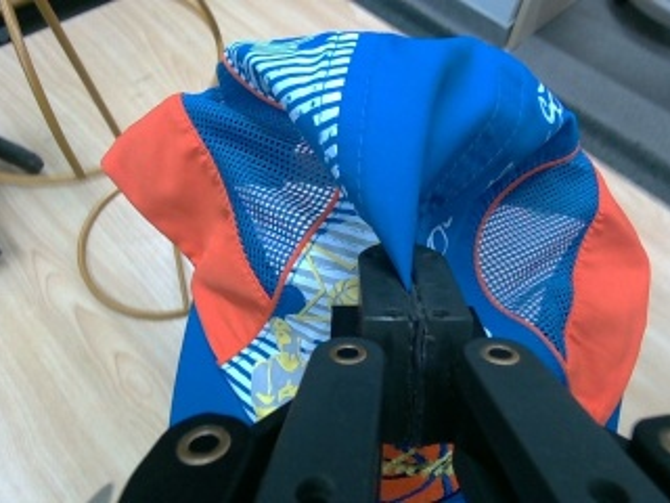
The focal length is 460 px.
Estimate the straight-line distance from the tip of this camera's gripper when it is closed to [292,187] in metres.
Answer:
0.044

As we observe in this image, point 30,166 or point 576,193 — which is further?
point 30,166

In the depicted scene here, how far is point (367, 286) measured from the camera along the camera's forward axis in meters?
0.092

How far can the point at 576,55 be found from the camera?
147.2 centimetres

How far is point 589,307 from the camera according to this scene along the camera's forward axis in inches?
5.04

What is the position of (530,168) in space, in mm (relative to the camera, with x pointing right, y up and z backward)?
(56, 24, -126)

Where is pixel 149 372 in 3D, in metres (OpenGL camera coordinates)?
(-0.140, -0.091, -0.352)

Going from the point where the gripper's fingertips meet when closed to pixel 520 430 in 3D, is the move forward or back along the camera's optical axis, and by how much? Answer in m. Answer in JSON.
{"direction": "back", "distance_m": 0.058}

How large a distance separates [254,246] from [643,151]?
1.486 m

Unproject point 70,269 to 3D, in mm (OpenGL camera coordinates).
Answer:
(-223, -15, -395)

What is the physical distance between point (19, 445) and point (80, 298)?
4.39 inches

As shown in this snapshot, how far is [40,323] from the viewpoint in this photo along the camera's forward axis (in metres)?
0.370

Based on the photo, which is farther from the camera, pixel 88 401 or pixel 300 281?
pixel 88 401

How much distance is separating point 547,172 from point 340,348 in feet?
0.300

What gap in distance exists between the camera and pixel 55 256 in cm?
40.1

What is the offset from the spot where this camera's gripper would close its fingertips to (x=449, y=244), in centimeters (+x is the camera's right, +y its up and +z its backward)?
(1.9, 0.9, -2.1)

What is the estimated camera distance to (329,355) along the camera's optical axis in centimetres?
7.1

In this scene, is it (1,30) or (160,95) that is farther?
(1,30)

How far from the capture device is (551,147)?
0.402ft

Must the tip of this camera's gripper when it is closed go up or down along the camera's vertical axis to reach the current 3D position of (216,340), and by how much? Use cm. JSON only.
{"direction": "down", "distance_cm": 2.1}

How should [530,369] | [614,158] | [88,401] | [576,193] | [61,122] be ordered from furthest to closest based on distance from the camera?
[614,158]
[61,122]
[88,401]
[576,193]
[530,369]

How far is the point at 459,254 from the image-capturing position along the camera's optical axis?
133 mm

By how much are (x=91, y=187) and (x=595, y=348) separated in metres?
0.445

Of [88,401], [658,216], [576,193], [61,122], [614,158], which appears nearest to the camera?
[576,193]

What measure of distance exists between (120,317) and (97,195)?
0.130m

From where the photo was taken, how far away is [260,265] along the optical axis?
137mm

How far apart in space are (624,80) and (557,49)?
9.38 inches
